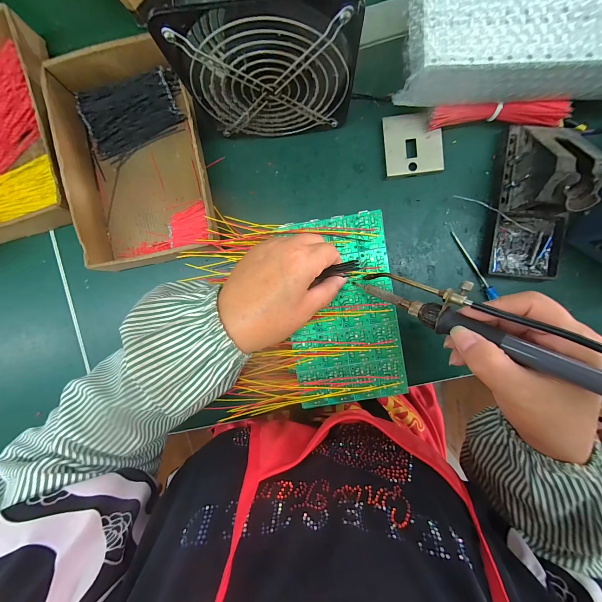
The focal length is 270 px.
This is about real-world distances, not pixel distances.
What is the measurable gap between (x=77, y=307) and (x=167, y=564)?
32.5 cm

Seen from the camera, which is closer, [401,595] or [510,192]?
[401,595]

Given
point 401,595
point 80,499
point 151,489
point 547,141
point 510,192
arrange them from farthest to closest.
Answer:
point 510,192, point 547,141, point 151,489, point 80,499, point 401,595

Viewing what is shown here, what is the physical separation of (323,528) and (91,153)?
0.457 m

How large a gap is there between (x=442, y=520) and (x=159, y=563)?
0.185 m

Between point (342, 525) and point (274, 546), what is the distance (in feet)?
0.153

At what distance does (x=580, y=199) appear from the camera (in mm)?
251

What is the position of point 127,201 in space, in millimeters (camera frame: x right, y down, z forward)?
(-214, -122, 335)

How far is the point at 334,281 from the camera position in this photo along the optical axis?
0.763 feet

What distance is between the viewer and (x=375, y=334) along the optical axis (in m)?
0.258

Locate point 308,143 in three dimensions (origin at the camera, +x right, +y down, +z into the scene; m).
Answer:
(0.009, -0.186, 0.320)

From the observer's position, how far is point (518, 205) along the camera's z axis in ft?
0.927

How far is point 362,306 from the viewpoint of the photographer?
0.257 metres

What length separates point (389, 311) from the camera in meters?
0.255

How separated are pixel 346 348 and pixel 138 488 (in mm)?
206

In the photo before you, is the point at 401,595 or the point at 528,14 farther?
the point at 528,14

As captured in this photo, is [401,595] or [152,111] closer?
[401,595]

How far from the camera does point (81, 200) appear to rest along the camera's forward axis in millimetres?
311

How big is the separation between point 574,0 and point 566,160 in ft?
0.450

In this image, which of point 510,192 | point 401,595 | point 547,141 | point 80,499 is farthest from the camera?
point 510,192

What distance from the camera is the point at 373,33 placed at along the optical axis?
11.85 inches

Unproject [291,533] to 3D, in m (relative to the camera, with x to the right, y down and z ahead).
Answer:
(-0.006, 0.150, 0.176)

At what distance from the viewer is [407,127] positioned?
0.304 metres
